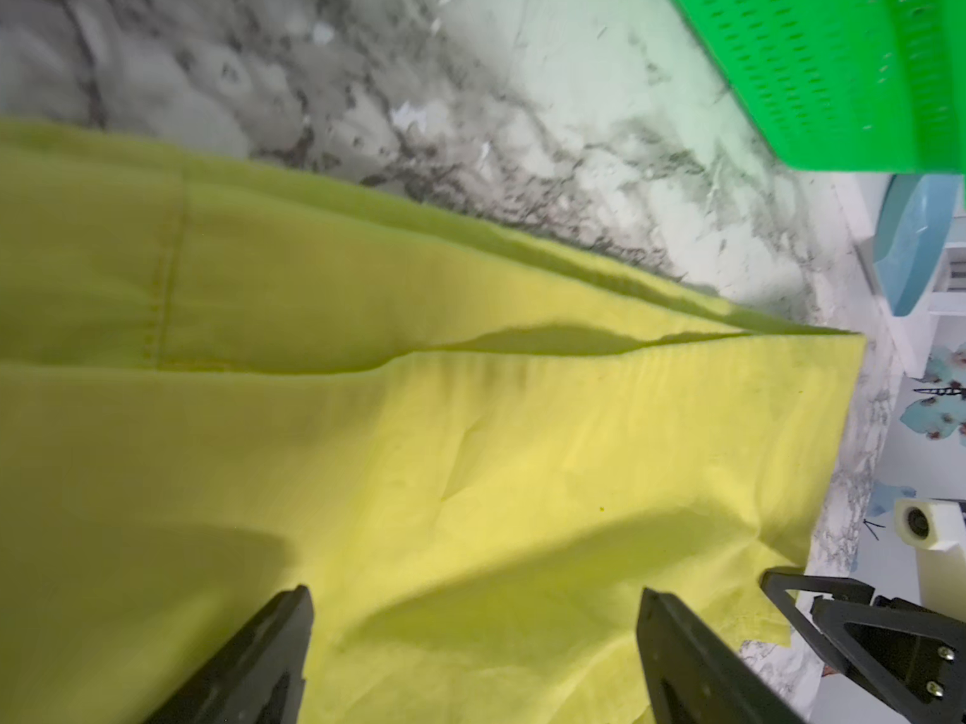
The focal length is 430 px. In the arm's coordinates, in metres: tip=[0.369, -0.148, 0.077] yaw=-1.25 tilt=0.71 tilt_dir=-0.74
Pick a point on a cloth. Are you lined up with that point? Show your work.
Cloth: at (385, 441)
Spot straight below the gripper: (382, 524)
Error right in the picture: about 0.000 m
Error up in the picture: about 0.026 m
Picture right, in the arm's axes = (cos(yaw), sin(yaw)) = (cos(-1.25), sin(-1.25)) = (0.315, -0.949)
Picture up, in the arm's axes = (-sin(yaw), cos(yaw)) = (0.949, 0.315)
Move = error right * picture right + error up * picture up = 0.000 * (0.315, -0.949) + 0.026 * (0.949, 0.315) = (0.025, 0.008) m
New position = tip + move = (0.369, -0.148) + (0.025, 0.008) = (0.394, -0.140) m
Distance to move = sqrt(0.025^2 + 0.008^2) = 0.026 m
Lined up (within 0.02 m)? 0.026 >= 0.02, so no
